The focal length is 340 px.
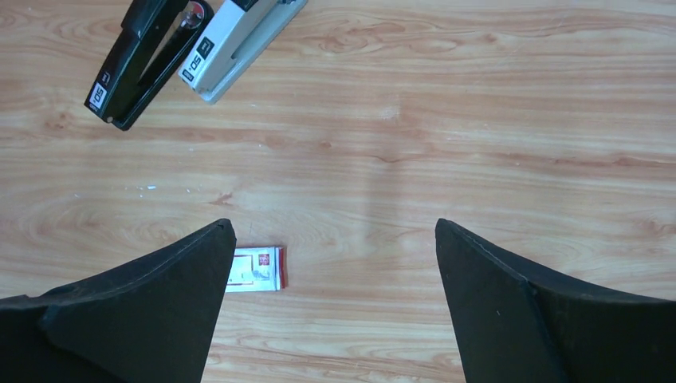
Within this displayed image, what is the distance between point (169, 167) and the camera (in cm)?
33.4

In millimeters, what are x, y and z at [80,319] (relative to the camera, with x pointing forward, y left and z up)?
(61, 46, -24)

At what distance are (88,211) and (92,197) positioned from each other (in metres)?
0.014

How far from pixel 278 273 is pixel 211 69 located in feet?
0.628

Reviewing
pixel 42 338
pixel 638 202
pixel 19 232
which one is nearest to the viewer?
pixel 42 338

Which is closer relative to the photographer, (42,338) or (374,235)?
(42,338)

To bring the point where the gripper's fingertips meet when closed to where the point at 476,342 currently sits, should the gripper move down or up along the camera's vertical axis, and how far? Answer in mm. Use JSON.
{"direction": "down", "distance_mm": 30}

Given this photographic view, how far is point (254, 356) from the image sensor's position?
310 millimetres

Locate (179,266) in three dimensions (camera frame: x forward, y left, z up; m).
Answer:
(0.099, 0.045, -0.022)

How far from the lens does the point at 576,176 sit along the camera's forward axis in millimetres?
300

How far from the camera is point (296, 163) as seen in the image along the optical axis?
32.3 centimetres

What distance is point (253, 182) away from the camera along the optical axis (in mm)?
325

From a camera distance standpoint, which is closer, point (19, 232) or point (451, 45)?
point (451, 45)

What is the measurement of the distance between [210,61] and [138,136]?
0.113 meters

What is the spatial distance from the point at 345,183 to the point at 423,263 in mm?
101

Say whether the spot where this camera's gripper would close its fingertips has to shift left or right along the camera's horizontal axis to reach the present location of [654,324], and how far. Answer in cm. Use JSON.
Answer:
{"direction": "right", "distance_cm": 5.0}

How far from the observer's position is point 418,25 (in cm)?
32.4

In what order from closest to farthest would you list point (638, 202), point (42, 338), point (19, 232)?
point (42, 338), point (638, 202), point (19, 232)

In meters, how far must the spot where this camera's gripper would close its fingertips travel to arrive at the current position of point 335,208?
0.167

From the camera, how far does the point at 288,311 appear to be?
12.26 inches

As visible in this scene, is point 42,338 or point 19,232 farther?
point 19,232

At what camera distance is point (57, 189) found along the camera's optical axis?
342 mm

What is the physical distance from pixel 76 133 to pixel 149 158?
0.086 m

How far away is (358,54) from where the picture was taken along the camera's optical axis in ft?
1.073

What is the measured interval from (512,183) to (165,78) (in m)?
0.347

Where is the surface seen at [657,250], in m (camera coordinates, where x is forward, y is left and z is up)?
(0.289, -0.275, -0.052)

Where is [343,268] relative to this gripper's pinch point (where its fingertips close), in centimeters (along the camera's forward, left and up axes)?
(16.1, -1.4, -5.3)
